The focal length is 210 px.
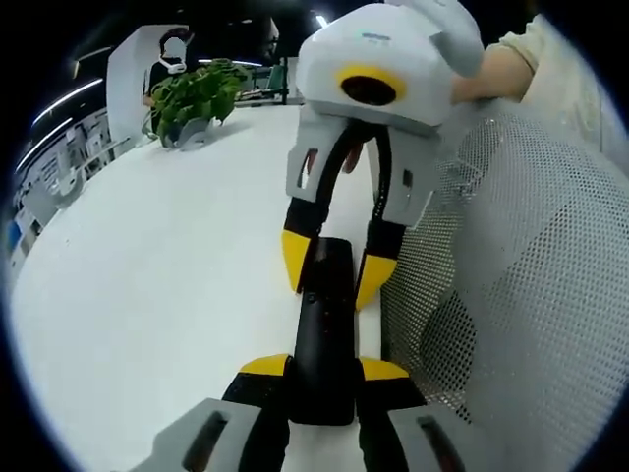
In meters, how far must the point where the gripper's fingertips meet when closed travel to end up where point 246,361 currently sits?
0.054

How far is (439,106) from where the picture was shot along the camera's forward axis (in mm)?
64

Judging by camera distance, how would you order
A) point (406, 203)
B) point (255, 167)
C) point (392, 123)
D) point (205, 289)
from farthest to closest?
point (255, 167), point (205, 289), point (406, 203), point (392, 123)

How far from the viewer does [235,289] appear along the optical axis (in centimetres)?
15.5

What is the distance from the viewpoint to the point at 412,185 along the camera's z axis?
114mm

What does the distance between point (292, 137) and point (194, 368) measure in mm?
538

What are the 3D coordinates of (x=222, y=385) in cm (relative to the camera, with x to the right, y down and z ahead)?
(-6.6, 8.5, 10.1)

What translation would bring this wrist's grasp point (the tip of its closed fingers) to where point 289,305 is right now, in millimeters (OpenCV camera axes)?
(-24, -11, 27)

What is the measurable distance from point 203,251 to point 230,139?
458 mm

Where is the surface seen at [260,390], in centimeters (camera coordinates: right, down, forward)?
(-2.6, 5.4, 6.6)

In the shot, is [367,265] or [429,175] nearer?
[429,175]

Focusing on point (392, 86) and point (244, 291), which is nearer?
point (392, 86)

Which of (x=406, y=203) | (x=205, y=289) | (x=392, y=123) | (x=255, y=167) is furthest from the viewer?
(x=255, y=167)

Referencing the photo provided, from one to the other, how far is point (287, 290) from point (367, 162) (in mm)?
318

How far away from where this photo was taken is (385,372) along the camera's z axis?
3.13 inches

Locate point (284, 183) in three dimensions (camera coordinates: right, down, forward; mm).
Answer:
(-59, -101, 284)

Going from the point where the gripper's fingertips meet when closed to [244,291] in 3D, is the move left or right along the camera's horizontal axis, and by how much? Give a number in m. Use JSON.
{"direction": "left", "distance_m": 0.062}

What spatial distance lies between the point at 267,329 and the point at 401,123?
15.5cm

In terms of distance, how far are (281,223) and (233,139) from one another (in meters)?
0.436

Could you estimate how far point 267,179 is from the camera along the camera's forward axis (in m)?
0.292

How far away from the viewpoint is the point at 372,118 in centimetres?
9.6

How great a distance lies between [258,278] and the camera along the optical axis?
0.165 metres

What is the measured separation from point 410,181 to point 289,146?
0.391 meters

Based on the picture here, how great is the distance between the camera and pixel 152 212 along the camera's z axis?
0.220 meters

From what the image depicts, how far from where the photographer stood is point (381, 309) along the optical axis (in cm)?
16.6

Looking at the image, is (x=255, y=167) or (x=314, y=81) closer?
(x=314, y=81)

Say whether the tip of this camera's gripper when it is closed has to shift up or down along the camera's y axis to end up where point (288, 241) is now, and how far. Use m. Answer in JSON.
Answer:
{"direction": "up", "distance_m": 0.059}
